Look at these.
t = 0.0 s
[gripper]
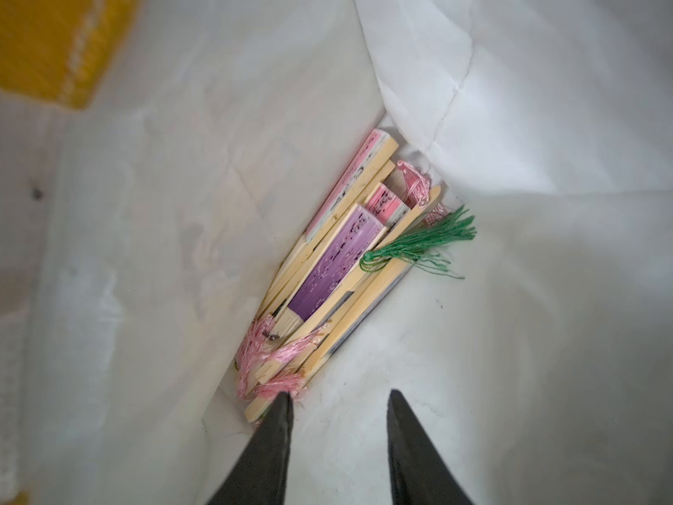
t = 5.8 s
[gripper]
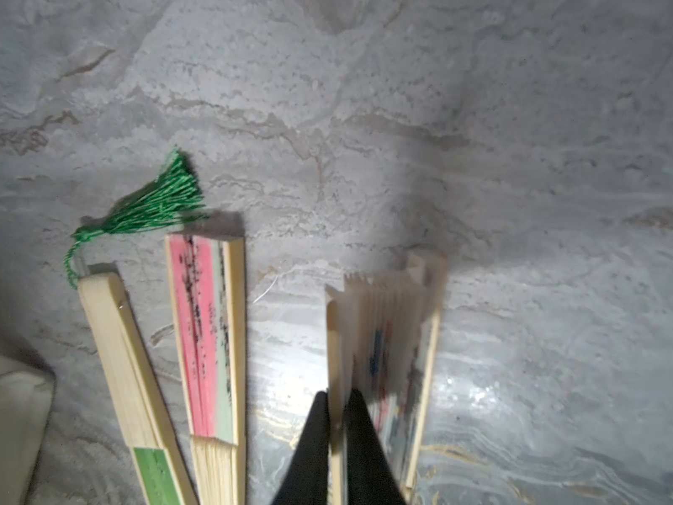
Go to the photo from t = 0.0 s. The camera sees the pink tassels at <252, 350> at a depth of 27.6 centimetres.
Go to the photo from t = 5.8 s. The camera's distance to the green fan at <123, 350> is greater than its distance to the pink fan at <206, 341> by 2.3 centimetres.
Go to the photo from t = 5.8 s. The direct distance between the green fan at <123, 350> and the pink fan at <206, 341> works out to 6.3 centimetres.
